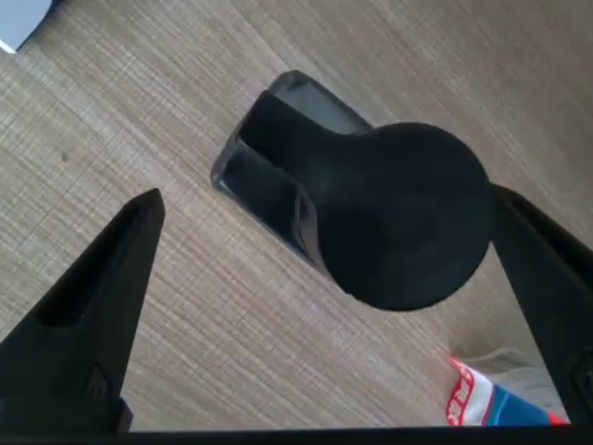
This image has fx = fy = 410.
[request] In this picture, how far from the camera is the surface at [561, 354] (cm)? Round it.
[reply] about 9 centimetres
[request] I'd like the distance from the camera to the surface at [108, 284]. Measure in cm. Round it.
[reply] about 8 centimetres
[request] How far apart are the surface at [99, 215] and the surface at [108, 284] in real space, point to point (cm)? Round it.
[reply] about 12 centimetres
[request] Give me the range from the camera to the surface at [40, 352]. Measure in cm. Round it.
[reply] about 7 centimetres
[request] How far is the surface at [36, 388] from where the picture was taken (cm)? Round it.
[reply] about 6 centimetres
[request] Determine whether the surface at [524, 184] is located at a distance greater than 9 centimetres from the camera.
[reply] yes
